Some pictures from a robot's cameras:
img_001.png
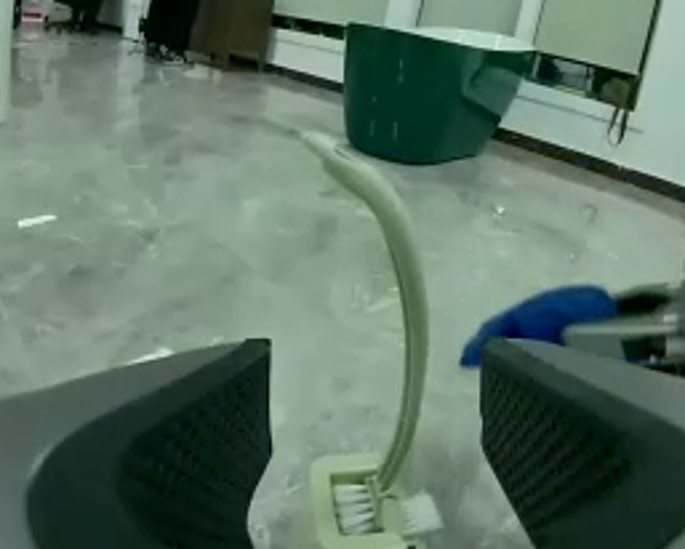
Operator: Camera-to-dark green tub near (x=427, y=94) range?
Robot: 1.34 m.
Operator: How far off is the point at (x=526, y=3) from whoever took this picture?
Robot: 2.06 m.
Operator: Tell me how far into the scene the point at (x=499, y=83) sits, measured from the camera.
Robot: 1.54 m.
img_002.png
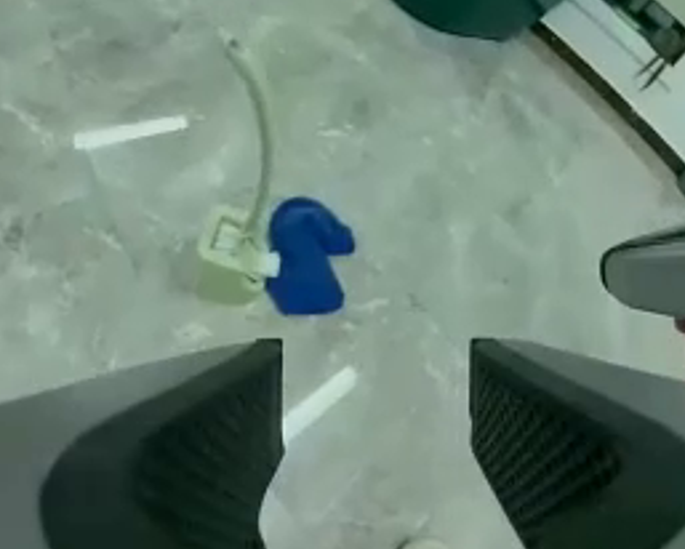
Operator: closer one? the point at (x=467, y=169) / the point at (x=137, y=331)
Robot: The point at (x=137, y=331).
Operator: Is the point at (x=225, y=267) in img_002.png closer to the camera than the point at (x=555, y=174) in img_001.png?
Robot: Yes.
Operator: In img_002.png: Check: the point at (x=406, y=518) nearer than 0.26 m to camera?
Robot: No.
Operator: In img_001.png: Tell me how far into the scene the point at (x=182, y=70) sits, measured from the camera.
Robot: 2.60 m.
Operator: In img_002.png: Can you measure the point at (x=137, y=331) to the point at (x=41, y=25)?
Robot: 0.71 m.
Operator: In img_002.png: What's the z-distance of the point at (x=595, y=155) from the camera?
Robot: 1.48 m.
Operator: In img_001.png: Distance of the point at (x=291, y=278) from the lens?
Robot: 0.77 m.
